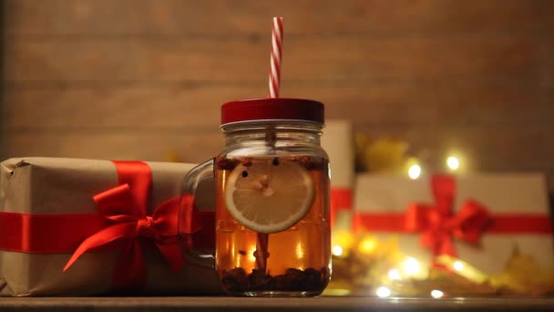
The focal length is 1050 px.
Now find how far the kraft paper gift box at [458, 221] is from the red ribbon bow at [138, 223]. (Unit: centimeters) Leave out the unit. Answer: 48.1
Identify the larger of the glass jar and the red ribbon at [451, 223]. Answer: red ribbon
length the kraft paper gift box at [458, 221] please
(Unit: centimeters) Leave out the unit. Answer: 20.5
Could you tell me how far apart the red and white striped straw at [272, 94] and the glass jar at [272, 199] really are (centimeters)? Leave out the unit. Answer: 7.4
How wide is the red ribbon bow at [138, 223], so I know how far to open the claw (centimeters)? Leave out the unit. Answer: 8.2
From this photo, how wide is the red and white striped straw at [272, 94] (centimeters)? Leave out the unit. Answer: 0.6
